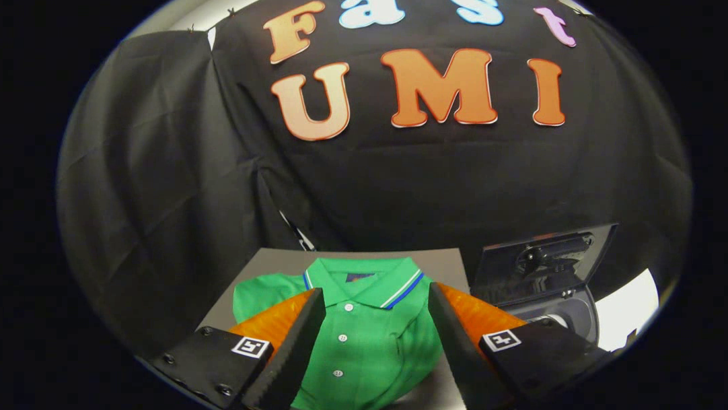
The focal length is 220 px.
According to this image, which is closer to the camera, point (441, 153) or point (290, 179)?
point (441, 153)

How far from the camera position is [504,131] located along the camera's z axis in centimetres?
61.9

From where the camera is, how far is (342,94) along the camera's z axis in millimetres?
630

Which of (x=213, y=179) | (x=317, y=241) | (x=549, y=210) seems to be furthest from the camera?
(x=317, y=241)

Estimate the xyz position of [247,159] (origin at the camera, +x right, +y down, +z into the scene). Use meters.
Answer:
(-0.478, -0.208, 0.772)

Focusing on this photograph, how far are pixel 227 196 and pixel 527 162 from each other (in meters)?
1.19

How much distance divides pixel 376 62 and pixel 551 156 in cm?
80.0

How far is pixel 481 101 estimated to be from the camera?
57.6 centimetres

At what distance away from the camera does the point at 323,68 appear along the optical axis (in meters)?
0.58

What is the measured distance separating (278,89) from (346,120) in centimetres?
29.6

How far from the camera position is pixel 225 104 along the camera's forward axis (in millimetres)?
609

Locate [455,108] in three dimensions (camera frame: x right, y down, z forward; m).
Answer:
(0.302, -0.371, 0.609)

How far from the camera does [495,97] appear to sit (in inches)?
21.91

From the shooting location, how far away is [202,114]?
0.53 metres

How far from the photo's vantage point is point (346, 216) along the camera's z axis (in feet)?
3.17

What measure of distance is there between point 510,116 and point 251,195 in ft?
3.50

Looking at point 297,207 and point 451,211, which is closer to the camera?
point 451,211

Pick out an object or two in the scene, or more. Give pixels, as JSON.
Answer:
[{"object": "green polo shirt", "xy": [369, 349]}]
